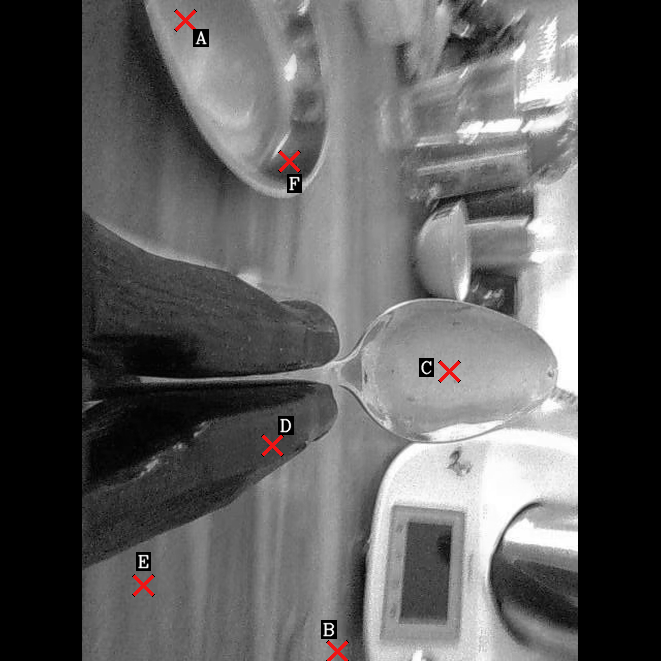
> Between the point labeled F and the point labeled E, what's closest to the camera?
Going with the point labeled E.
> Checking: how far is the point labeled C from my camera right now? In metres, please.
Roughly 0.122 m.
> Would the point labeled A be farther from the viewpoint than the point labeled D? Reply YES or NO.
YES
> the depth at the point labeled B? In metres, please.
0.377 m.
